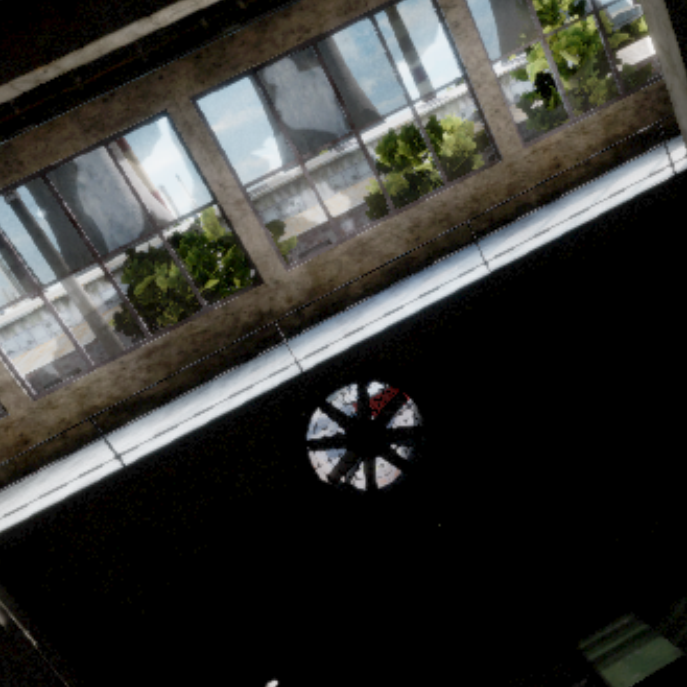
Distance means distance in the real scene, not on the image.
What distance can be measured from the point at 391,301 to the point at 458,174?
1731cm

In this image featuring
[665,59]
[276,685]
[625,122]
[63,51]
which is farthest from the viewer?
[625,122]

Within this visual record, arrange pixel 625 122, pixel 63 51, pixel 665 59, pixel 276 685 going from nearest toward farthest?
1. pixel 63 51
2. pixel 665 59
3. pixel 276 685
4. pixel 625 122

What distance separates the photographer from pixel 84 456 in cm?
992

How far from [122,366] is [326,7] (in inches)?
230

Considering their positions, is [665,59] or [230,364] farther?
[230,364]

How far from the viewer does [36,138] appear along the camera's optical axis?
9807 mm

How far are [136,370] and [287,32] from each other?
5.24 metres

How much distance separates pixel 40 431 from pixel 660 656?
29.2 feet

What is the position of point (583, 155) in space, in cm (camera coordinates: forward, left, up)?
(1037, -385, 295)

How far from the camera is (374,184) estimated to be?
28.7 meters

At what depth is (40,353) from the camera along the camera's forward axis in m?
34.7

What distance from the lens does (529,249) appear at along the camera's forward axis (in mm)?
8130

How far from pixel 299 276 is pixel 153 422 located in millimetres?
2960

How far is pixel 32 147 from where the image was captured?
387 inches

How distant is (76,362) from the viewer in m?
31.8

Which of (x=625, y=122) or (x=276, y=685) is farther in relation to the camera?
(x=625, y=122)

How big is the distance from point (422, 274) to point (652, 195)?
11.3 ft

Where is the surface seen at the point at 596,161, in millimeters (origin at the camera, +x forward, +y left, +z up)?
(10399, -4075, 2872)

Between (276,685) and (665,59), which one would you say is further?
(276,685)

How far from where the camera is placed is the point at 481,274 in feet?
26.8

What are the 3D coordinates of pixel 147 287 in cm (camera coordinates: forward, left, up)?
(2496, 660, 185)

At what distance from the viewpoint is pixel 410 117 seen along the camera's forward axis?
5250 centimetres
